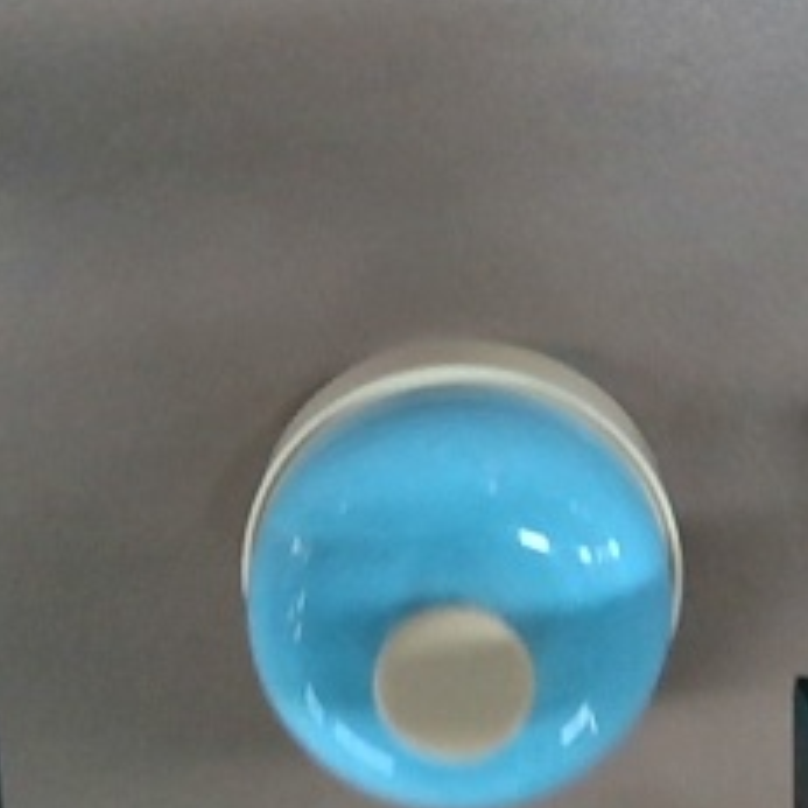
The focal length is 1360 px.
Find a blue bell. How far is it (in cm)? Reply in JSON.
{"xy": [459, 624], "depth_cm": 16.7}
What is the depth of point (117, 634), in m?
0.21
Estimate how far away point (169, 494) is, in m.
0.21
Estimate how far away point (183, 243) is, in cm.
19.9
